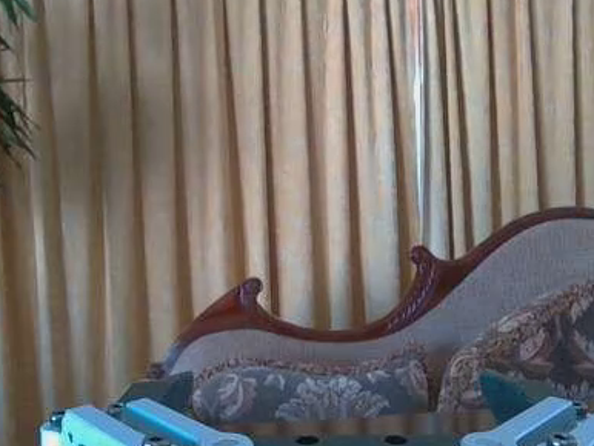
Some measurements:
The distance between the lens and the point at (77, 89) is 2456 mm.
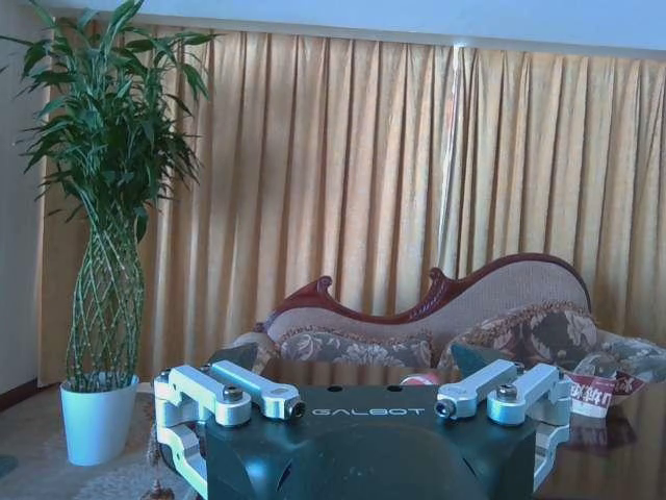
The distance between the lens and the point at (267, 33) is 2562 mm.
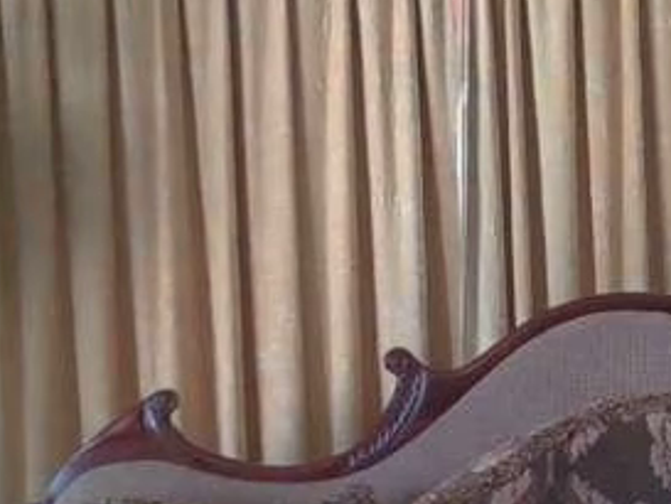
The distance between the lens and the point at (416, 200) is 2721 mm.
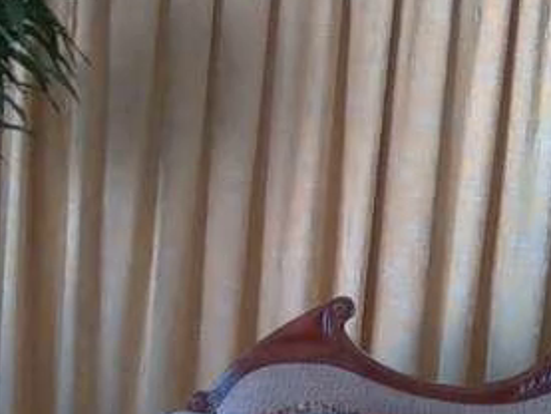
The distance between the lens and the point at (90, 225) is 2452 mm.
